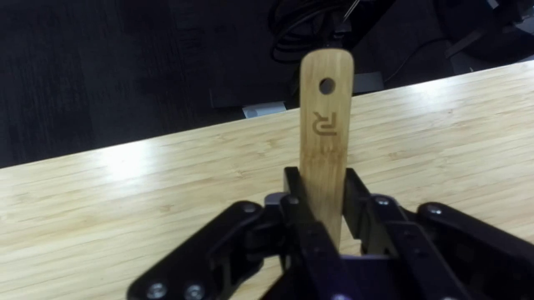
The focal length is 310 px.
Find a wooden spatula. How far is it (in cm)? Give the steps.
Position in the image: (327, 66)
Endpoints: (300, 144), (346, 148)
Span in the image = sqrt((346 - 300)^2 + (148 - 144)^2) = 46 px
True span: about 2.2 cm
Depth = focal length * true span / span in the image = 310 * 2.2 / 46 = 14.8 cm
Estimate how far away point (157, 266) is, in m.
0.089
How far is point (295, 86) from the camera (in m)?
1.037
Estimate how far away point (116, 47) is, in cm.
104.2
